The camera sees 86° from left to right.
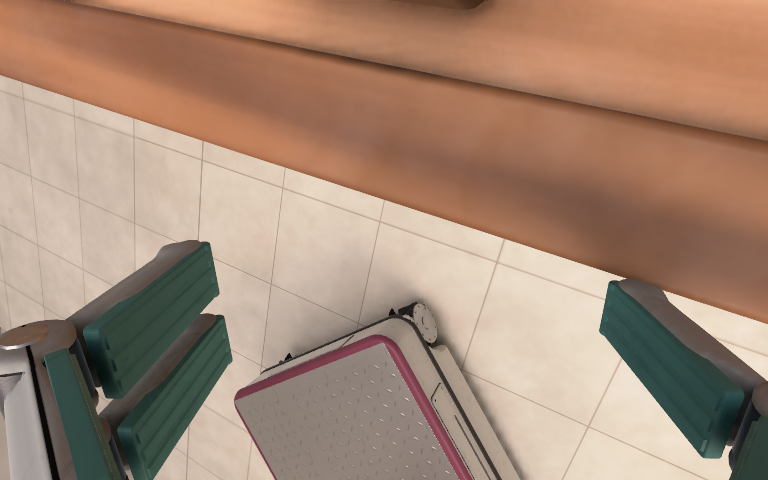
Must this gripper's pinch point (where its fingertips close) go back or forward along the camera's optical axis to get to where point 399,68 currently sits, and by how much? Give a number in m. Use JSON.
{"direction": "forward", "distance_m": 0.019}

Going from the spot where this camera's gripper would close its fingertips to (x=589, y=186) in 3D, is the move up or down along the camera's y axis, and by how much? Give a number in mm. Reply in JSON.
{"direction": "up", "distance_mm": 38}

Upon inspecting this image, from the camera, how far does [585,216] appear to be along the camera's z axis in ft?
0.439

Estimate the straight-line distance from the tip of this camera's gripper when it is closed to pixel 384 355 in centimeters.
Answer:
72.2

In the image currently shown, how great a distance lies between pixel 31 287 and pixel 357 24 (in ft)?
7.620

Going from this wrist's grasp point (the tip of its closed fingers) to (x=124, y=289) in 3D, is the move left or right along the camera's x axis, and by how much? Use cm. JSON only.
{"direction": "left", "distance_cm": 6.8}

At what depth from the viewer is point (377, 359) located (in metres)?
0.831

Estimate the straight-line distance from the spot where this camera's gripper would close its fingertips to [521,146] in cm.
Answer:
6.4

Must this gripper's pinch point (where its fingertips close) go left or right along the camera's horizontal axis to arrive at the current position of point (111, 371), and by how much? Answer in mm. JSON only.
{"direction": "left", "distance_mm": 64}

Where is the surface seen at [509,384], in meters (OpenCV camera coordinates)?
(0.300, 0.345, 0.982)

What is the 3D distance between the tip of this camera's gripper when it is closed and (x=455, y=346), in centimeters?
93.6

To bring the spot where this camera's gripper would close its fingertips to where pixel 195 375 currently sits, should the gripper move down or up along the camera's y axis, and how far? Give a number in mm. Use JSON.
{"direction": "down", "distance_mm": 18}

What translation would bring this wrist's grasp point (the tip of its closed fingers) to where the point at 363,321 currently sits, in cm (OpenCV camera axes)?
(-6.3, 20.1, 98.8)

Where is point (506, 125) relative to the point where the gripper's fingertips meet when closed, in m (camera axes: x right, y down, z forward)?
(0.033, -0.059, 0.006)

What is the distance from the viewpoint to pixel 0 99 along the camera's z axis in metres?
1.593

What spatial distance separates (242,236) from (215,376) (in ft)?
3.821

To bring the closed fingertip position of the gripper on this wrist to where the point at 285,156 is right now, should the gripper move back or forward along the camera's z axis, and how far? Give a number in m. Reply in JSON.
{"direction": "forward", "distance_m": 0.047}

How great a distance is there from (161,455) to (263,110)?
13.3 centimetres

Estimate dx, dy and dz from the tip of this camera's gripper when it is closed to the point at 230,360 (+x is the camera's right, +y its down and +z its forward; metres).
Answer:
(-0.060, 0.020, 0.008)

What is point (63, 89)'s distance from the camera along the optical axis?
230mm
